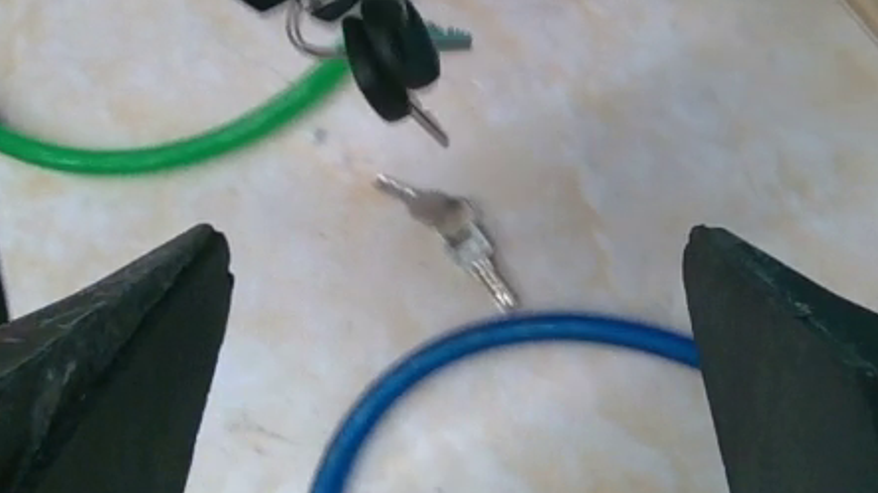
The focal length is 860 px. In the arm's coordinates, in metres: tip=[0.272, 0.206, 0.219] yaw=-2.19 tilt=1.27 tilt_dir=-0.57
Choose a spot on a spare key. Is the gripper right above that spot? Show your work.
Spare key: at (395, 62)
Spot straight below the gripper: (555, 383)
Error right in the picture ≈ -0.017 m
Error up in the picture ≈ 0.042 m
Picture right, in the arm's axes = (cos(yaw), sin(yaw)) = (cos(-2.19), sin(-2.19)) = (-0.580, -0.814)
Picture up, in the arm's axes = (-sin(yaw), cos(yaw)) = (0.814, -0.580)
Move = error right × picture right + error up × picture up = -0.017 × (-0.580, -0.814) + 0.042 × (0.814, -0.580) = (0.044, -0.011) m
Target = tip + move = (0.272, 0.206) + (0.044, -0.011) = (0.316, 0.195) m
Distance to move = √(0.044² + (-0.011)²) = 0.045 m
Lined up (within 0.02 m)? 0.045 ≥ 0.02, so no
